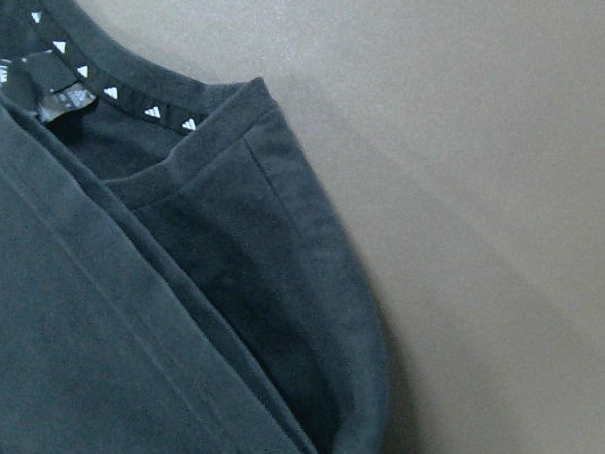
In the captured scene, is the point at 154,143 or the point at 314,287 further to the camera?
the point at 154,143

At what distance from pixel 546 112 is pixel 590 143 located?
0.063 feet

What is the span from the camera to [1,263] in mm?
223

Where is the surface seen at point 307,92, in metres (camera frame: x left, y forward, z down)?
(-0.002, 0.212, -0.055)

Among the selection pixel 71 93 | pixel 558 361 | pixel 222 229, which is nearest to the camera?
pixel 558 361

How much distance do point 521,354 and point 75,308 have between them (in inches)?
6.71

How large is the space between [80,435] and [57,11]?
18.2 cm

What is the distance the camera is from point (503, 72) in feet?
0.650

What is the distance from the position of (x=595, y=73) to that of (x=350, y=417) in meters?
0.153

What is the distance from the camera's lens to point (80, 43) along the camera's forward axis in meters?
0.231

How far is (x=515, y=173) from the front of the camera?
0.194m

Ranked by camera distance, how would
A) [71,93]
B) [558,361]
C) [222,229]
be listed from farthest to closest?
1. [71,93]
2. [222,229]
3. [558,361]

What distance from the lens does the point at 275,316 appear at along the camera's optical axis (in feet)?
0.666

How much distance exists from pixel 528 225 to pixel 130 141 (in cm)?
16.3

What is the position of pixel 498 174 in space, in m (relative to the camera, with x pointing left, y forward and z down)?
(-0.073, 0.195, -0.019)

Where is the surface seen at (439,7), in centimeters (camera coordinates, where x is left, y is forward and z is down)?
(-5.4, 20.5, -8.7)

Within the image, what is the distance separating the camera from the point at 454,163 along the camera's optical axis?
199mm

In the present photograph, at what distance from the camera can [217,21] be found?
0.223m

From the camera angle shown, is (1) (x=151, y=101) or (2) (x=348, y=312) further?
(1) (x=151, y=101)

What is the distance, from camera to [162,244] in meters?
0.213

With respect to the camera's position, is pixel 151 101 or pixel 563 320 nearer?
pixel 563 320

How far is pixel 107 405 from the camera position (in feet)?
0.662

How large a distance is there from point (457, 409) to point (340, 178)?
95mm
